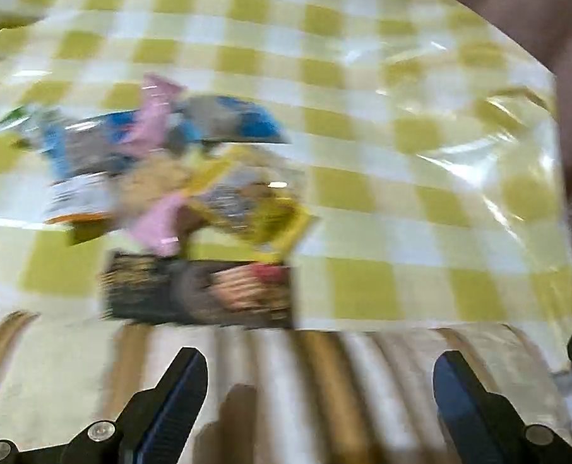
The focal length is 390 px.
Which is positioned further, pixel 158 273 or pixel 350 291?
pixel 350 291

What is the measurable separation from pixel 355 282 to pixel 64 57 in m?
0.440

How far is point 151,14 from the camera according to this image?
1.505 ft

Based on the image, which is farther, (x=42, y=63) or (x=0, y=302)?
(x=42, y=63)

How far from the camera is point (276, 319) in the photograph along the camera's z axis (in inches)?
9.73

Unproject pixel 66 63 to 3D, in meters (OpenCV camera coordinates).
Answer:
(-0.275, -0.211, 0.396)

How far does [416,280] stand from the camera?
1.003 ft

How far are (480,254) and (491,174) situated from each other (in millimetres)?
107

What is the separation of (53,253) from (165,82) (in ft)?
0.596

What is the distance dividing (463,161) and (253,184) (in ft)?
0.840

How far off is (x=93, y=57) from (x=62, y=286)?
32.6 cm

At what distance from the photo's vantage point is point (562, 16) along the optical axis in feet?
1.623

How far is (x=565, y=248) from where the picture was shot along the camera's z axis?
0.341 m

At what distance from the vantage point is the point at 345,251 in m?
0.309

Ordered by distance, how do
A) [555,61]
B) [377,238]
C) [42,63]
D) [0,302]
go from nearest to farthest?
[0,302], [377,238], [42,63], [555,61]

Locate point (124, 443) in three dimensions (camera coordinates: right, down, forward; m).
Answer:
(-0.036, 0.044, 0.069)

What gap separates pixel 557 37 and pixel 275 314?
2.364 ft

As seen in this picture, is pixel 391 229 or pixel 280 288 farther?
pixel 391 229

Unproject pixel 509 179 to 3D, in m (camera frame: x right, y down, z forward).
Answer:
(0.246, -0.061, 0.379)

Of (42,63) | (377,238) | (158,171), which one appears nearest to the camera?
(158,171)

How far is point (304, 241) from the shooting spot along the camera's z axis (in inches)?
11.98

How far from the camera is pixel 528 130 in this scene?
0.368 m

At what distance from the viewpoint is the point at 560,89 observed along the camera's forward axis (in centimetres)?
61.0
